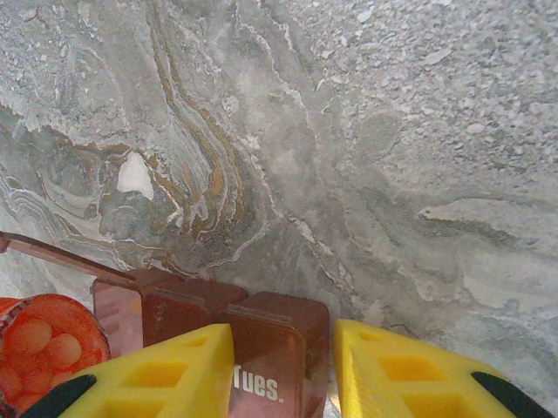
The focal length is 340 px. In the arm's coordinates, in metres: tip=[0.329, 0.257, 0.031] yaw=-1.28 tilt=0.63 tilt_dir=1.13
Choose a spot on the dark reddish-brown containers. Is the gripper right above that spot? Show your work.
Dark reddish-brown containers: at (275, 326)
Where the gripper would land: (284, 338)
Gap right in the picture ≈ 0.000 m
Gap up in the picture ≈ 0.005 m
Picture right, in the arm's axes = (cos(yaw), sin(yaw)) = (cos(-1.28), sin(-1.28)) = (0.287, -0.958)
Picture up, in the arm's axes = (-sin(yaw), cos(yaw)) = (0.958, 0.287)
Move = gap right * picture right + gap up * picture up = 0.000 * (0.287, -0.958) + 0.005 * (0.958, 0.287) = (0.005, 0.001) m
New position = tip + move = (0.329, 0.257) + (0.005, 0.001) = (0.334, 0.258) m
Length of the move = sqrt(0.005^2 + 0.001^2) = 0.005 m
Lined up (within 0.02 m)? 0.005 < 0.02, so yes
